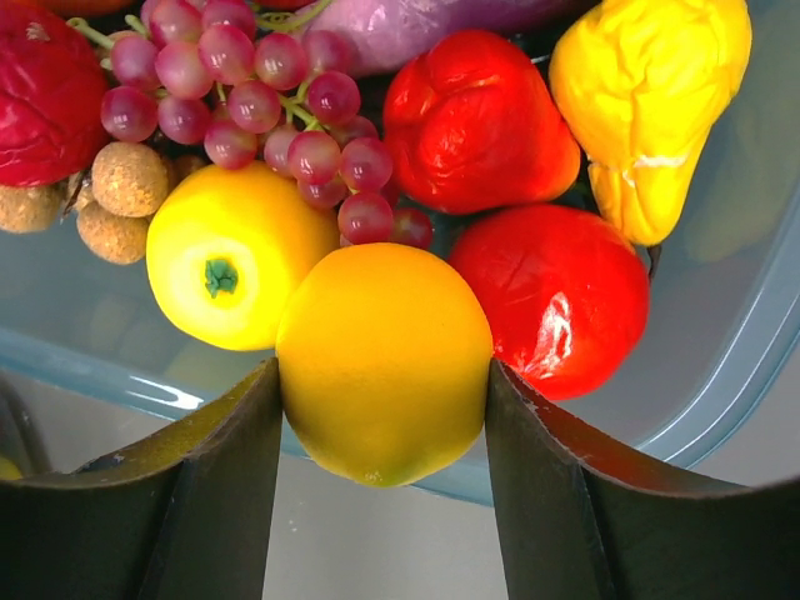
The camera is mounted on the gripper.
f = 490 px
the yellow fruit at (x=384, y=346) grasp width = 2.3 inches
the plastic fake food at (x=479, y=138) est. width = 2.4 inches
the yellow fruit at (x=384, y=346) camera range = 4.9 inches
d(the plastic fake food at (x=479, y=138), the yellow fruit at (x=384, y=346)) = 3.2 inches
